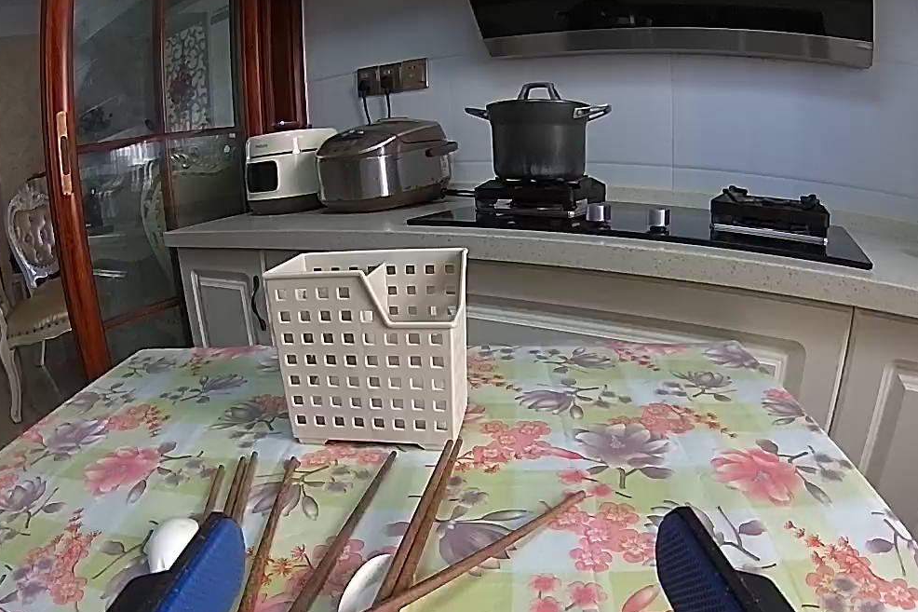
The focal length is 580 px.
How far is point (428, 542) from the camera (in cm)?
35.4
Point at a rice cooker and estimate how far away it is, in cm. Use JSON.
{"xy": [279, 158], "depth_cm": 137.7}
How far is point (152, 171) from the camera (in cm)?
146.1
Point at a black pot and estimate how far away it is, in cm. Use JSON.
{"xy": [538, 133], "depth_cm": 101.1}
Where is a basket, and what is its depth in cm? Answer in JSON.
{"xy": [367, 331], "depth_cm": 42.7}
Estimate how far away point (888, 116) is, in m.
0.890
